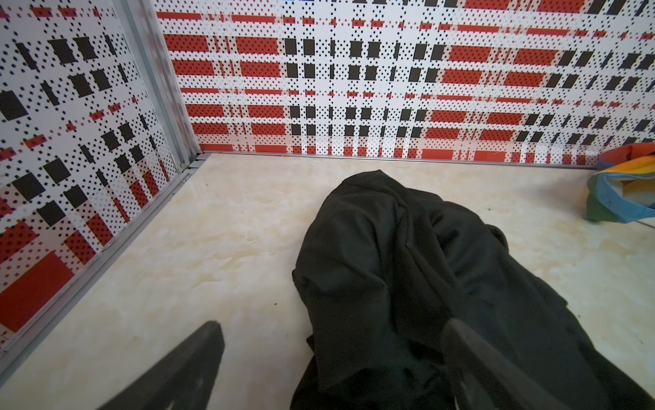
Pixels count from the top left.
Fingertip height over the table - 110 mm
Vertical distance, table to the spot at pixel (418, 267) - 85 mm
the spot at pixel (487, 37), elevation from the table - 187 mm
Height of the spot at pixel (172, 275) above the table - 0 mm
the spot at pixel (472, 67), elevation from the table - 144 mm
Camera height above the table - 208 mm
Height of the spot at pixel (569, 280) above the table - 0 mm
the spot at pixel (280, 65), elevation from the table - 138 mm
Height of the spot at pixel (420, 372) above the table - 46 mm
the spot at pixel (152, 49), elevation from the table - 158 mm
